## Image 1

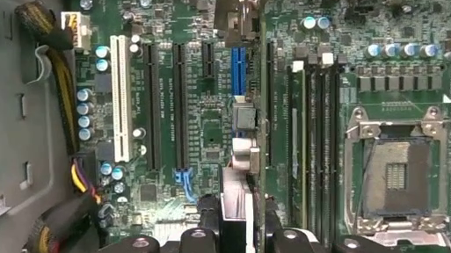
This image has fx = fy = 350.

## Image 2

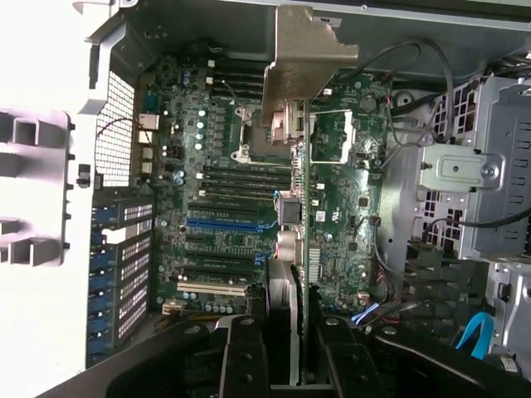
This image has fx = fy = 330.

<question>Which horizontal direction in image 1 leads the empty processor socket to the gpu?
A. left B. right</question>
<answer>A</answer>
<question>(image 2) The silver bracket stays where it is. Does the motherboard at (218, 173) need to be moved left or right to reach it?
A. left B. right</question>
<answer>B</answer>
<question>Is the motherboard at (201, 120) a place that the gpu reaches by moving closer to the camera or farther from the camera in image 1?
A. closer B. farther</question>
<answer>B</answer>
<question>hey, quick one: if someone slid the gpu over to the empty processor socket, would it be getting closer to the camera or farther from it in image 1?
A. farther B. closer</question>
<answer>A</answer>
